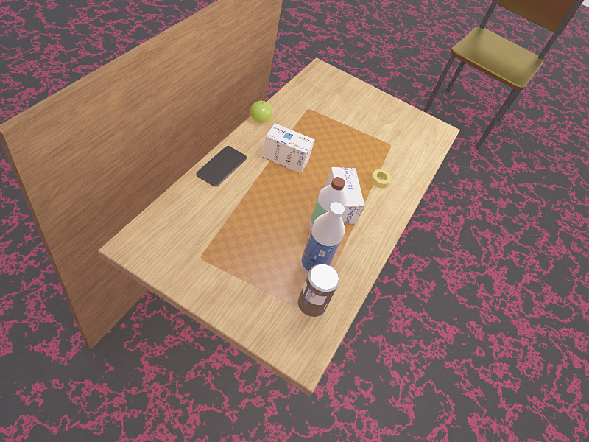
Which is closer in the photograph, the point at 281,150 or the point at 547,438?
the point at 281,150

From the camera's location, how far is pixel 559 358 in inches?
79.64

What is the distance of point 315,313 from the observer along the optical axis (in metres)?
1.015

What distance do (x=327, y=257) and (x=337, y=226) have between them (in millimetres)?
97

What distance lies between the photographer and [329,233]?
3.189 ft

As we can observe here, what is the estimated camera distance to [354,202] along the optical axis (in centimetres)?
116.4

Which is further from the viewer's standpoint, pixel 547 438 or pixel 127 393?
pixel 547 438

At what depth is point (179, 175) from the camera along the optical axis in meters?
1.589

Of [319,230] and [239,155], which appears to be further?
[239,155]

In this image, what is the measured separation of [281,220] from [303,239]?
0.075 m

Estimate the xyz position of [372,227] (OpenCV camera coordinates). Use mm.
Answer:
(205, 18, 1222)

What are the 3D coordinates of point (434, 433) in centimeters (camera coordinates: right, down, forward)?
(51.9, 78.6, 172.7)

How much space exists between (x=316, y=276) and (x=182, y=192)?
0.438 metres

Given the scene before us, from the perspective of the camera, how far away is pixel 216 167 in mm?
1238

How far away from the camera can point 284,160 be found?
4.195 feet

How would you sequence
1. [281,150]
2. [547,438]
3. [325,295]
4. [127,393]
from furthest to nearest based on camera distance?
1. [547,438]
2. [127,393]
3. [281,150]
4. [325,295]

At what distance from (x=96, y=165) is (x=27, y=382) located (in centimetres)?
89.9

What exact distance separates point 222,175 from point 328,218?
0.386 metres

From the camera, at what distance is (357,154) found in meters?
1.384

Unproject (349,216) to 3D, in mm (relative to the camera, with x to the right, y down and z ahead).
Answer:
(140, -12, 1189)

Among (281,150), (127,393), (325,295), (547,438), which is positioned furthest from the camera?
(547,438)

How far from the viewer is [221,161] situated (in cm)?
125.5

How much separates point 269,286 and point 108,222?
0.580 metres
